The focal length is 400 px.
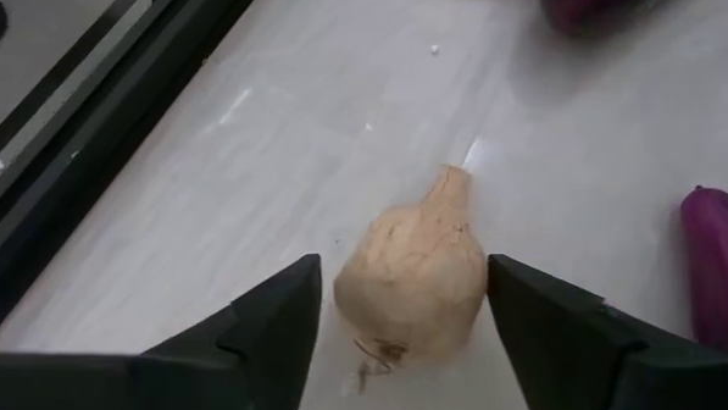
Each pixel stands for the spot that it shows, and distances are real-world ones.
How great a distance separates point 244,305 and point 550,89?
13.7 centimetres

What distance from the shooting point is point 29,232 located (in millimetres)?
135

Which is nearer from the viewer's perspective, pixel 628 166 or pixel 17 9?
pixel 628 166

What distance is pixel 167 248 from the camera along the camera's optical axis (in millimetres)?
138

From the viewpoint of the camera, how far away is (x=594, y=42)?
157mm

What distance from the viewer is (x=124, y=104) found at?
5.85 inches

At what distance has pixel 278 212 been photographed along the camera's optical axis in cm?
14.0

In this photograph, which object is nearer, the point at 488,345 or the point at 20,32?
the point at 488,345

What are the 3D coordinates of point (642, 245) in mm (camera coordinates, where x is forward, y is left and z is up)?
(129, -92, -14)

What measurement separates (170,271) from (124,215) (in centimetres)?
2.9

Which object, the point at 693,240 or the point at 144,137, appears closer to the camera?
the point at 693,240

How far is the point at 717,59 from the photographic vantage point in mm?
151

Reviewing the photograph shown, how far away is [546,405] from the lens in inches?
3.08

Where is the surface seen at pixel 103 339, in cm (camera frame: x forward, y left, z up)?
(12.8, 8.5, -4.4)

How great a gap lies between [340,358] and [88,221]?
10.4cm

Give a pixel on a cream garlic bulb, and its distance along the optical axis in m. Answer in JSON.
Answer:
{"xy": [416, 273], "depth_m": 0.097}

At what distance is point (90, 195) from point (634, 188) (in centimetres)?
19.5

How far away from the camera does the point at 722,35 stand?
155 mm
